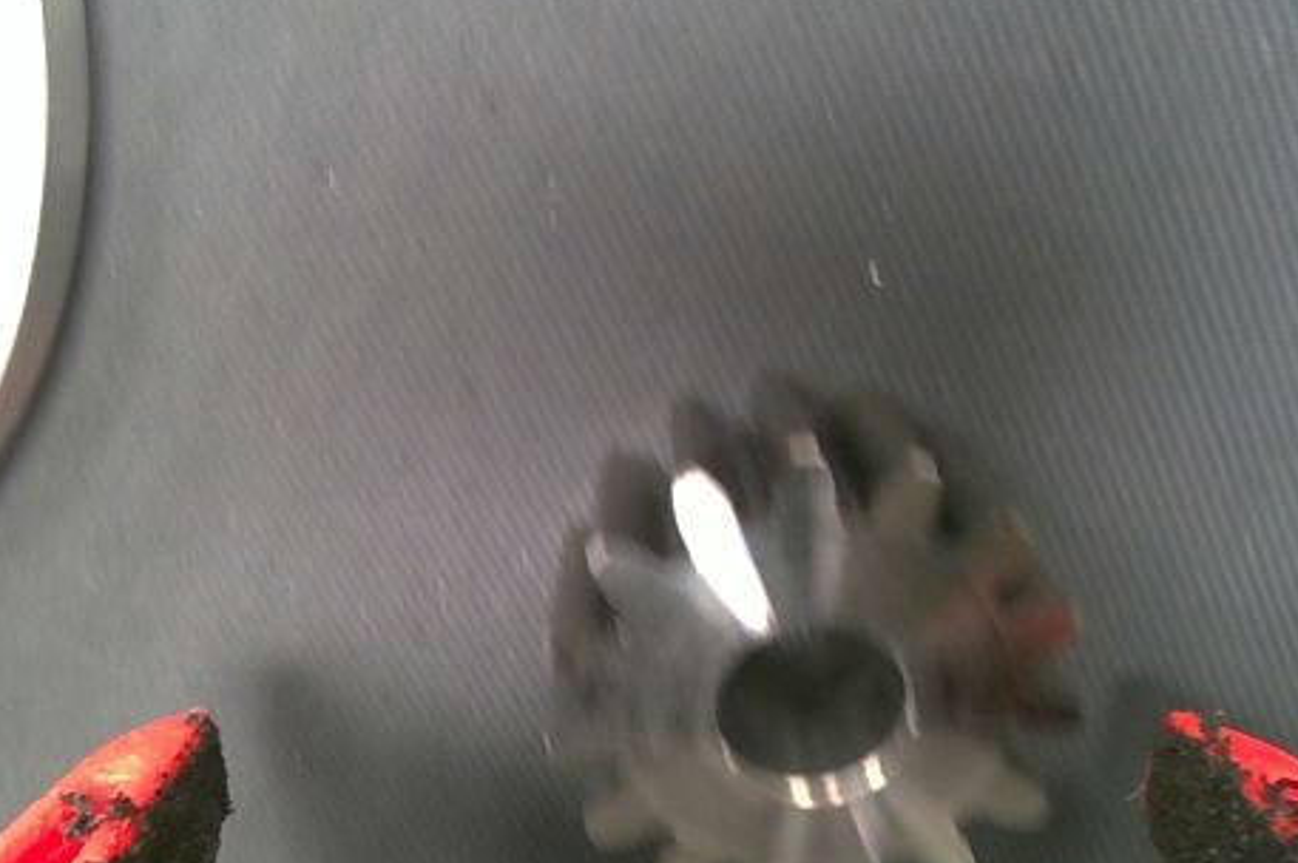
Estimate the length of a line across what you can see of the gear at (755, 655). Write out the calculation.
Real span ≈ 4.0 cm
Opposite edges: (554, 651), (1048, 663)
Apparent span = √((1048 − 554)² + (663 − 651)²) = 494 px
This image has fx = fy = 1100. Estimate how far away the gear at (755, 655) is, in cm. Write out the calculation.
Distance from the camera = focal length × real span ÷ apparent span = 1100 × 4.0 ÷ 494 = 8.9 cm
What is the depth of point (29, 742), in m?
0.116
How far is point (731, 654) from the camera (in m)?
0.084
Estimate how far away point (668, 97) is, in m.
0.094
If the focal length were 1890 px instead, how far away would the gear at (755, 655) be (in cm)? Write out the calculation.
Distance from the camera = focal length × real span ÷ apparent span = 1890 × 4.0 ÷ 494 = 15.3 cm
